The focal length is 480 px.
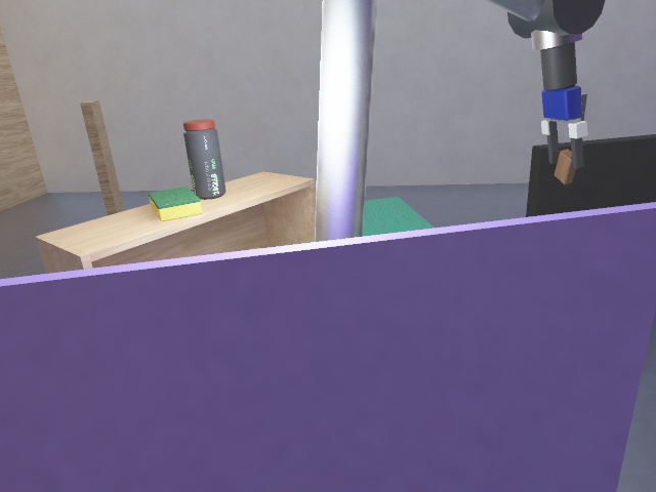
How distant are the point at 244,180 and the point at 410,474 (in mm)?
684

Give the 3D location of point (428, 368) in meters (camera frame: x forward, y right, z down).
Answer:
(0.605, 0.128, 0.156)

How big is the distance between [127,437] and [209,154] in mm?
522

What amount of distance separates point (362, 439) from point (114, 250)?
1.486 feet

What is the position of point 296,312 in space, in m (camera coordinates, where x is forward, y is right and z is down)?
(0.545, -0.036, 0.076)

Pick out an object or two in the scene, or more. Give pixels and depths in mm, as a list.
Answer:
- block (565, 167): 937 mm
- jar (204, 159): 903 mm
- sponge (174, 203): 818 mm

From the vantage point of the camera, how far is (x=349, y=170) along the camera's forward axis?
768 mm

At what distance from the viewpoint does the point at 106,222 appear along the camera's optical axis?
2.732 feet

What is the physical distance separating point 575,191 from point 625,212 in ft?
7.207

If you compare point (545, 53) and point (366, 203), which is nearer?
point (545, 53)

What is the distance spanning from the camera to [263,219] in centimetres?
117.1

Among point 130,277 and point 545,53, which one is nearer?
point 130,277

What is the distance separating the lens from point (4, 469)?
0.555m

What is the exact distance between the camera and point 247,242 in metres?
1.143

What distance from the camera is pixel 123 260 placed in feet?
2.983

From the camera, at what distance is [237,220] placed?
1.106 m

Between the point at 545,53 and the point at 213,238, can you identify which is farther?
the point at 213,238

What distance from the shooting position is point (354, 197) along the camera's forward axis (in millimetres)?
787
